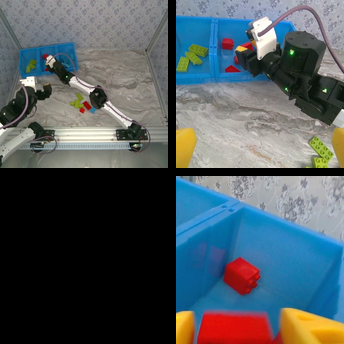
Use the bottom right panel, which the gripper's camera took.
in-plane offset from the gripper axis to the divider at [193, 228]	left by 41 millimetres and up by 2 millimetres
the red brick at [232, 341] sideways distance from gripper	left by 2 millimetres
